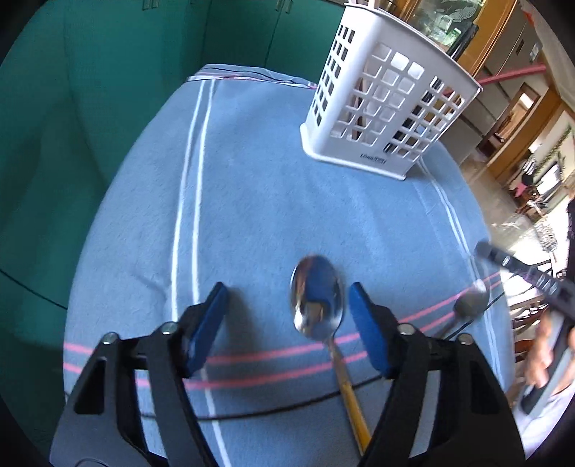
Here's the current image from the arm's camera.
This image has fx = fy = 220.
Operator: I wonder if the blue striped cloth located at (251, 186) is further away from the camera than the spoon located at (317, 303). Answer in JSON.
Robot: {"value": true}
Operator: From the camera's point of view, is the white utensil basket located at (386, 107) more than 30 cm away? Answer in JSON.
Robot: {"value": false}
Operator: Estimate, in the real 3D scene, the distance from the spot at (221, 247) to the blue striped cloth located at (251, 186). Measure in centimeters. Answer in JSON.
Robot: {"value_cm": 5.8}
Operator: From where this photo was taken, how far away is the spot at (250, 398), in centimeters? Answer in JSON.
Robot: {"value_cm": 9.4}
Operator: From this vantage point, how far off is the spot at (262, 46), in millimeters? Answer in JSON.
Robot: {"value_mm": 1009}
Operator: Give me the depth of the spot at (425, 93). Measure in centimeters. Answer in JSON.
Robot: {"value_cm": 14.0}
